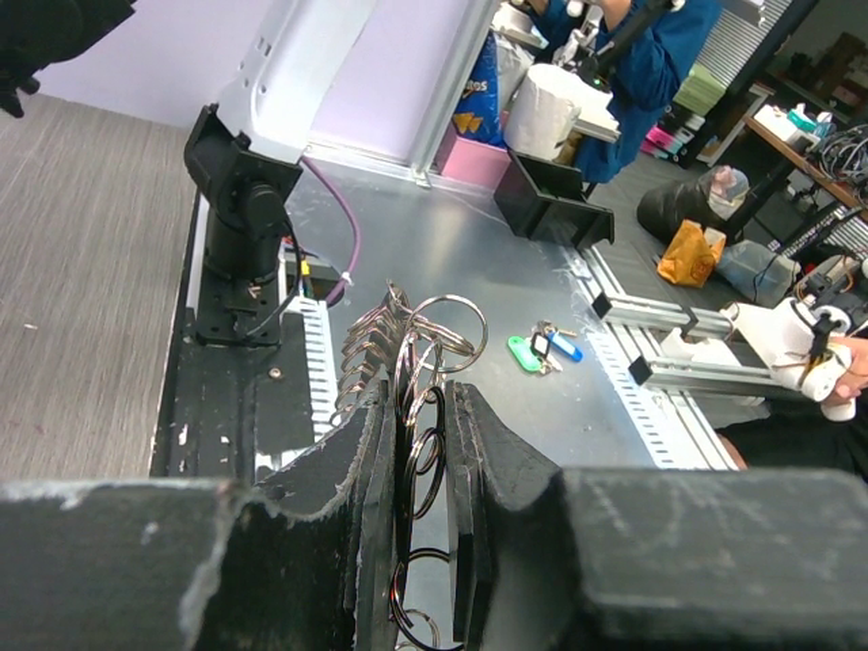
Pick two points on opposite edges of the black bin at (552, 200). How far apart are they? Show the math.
Real size ≈ 17.8 cm
Edges: (498, 189), (614, 220)
Size in pixels = √((614 - 498)² + (220 - 189)²) = 120 px
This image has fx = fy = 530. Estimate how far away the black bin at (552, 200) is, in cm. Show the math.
Depth = focal length · real size / size in pixels = 530 · 17.8 / 120 = 78.6 cm
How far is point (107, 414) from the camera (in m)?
0.37
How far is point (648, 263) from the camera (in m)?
2.90
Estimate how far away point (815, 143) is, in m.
2.35
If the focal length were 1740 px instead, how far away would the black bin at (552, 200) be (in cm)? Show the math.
Depth = focal length · real size / size in pixels = 1740 · 17.8 / 120 = 258.1 cm
